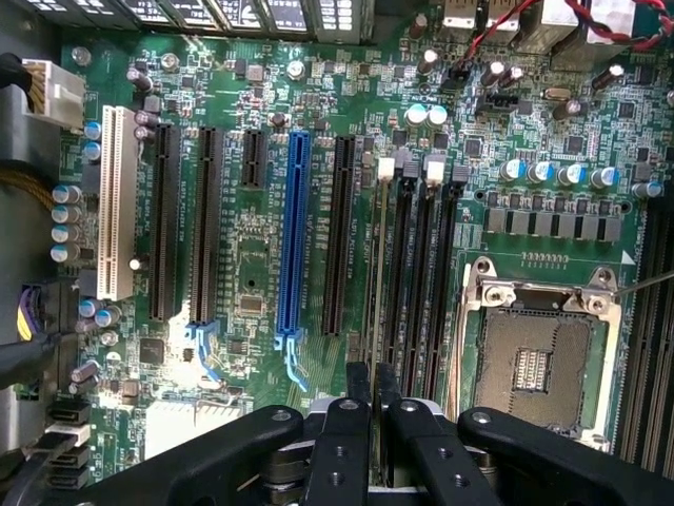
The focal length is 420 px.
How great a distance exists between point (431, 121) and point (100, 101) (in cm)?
15.1

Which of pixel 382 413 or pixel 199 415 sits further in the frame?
pixel 199 415

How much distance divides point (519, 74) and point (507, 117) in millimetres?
19

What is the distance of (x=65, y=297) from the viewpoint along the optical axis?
0.19 m

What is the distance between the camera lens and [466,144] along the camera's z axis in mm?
186

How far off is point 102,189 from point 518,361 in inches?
7.96

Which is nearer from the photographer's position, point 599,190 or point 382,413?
point 382,413

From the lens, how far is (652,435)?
193mm

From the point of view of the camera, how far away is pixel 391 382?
0.453 ft

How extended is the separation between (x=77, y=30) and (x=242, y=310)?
0.15 metres

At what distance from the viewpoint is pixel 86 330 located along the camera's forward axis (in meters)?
0.19

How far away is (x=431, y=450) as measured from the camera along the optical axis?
0.285ft

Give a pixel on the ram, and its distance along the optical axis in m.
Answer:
(376, 274), 0.186 m

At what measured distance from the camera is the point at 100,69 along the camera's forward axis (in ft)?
0.62

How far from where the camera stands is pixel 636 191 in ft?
0.60

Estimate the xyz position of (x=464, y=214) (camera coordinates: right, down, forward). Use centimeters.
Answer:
(5.9, -2.0, 18.8)

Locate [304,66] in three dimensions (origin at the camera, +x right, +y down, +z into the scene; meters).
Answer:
(-0.014, -0.086, 0.186)
